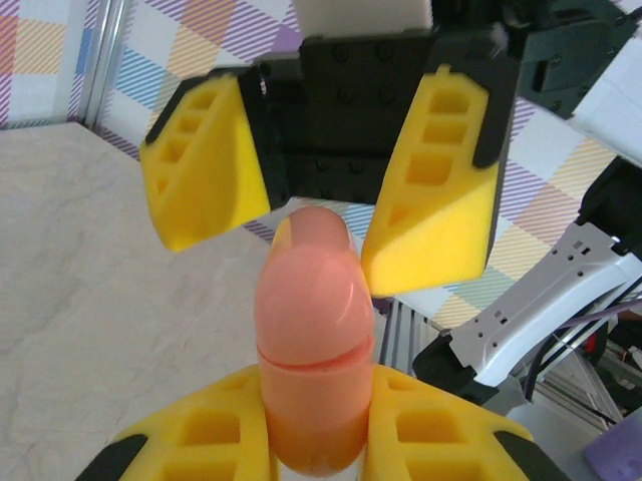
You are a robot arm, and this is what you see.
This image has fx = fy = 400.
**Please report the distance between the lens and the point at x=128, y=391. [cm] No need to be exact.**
39 cm.

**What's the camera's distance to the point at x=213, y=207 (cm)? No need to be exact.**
13 cm.

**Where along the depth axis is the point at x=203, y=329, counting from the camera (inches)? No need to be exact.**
20 in.

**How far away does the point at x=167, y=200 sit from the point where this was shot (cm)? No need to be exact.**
12 cm.

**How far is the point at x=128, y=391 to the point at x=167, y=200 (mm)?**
347 mm.

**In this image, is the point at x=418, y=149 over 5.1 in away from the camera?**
No.

